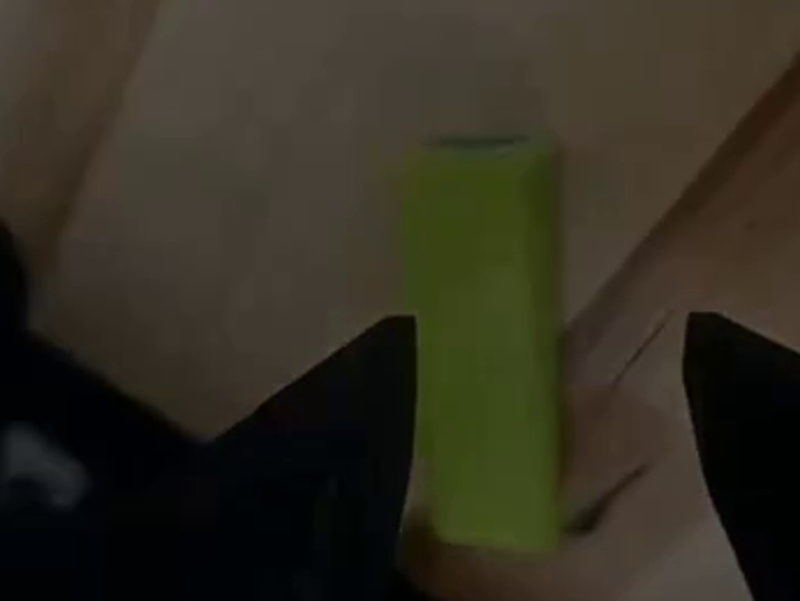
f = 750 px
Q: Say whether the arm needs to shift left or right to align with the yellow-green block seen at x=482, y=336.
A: left
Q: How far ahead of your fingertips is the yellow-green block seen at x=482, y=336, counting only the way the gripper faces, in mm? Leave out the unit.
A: 17
